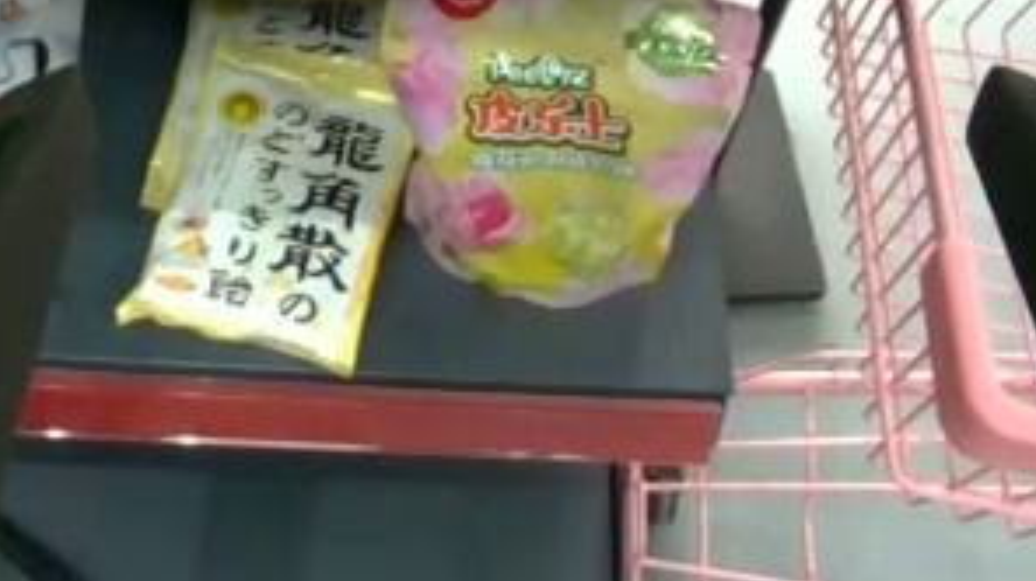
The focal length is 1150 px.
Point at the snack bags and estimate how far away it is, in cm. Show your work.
Pixel: (337, 166)
Edge pixels: (186, 176), (385, 230)
Size in pixels = √((385 - 186)² + (230 - 176)²) = 206 px
Physical size ≈ 11.5 cm
Depth = focal length · physical size / size in pixels = 1150 · 11.5 / 206 = 64.2 cm
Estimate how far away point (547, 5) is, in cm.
52.1
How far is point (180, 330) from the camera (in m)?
0.60
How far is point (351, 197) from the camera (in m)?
0.64
